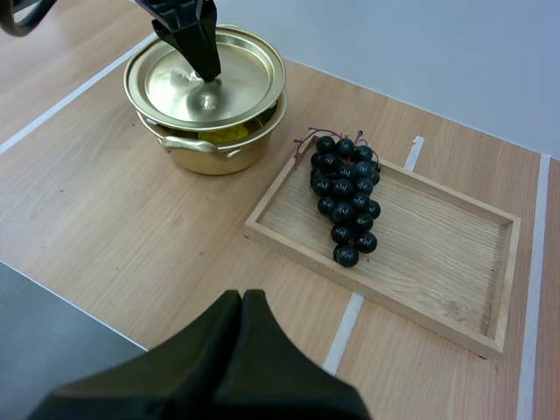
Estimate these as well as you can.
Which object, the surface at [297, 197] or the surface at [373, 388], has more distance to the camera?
The surface at [297, 197].
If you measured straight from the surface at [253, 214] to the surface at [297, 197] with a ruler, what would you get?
Around 2.4 in.
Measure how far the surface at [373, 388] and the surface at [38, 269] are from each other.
Around 13.1 in.
